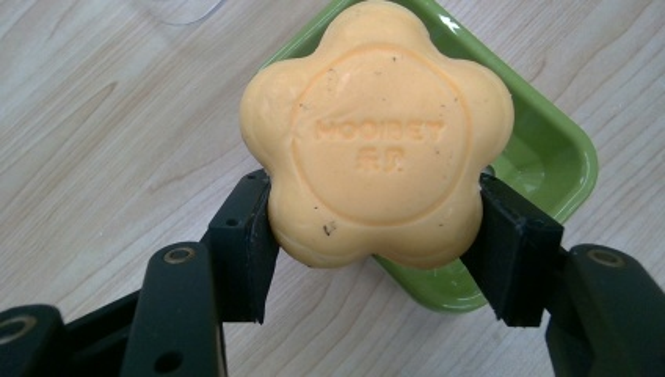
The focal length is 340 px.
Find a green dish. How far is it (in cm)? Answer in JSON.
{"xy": [546, 165], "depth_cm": 14.3}
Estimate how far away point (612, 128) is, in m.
0.168
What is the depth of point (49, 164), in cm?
17.3
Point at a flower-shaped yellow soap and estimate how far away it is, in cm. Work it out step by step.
Pixel: (377, 118)
Endpoints: (243, 132), (508, 135)
Apparent size = √((508 - 243)² + (135 - 132)²) = 265 px
Actual size ≈ 5.3 cm
Distance from the camera = focal length · actual size / apparent size = 340 · 5.3 / 265 = 6.8 cm
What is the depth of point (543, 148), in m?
0.141
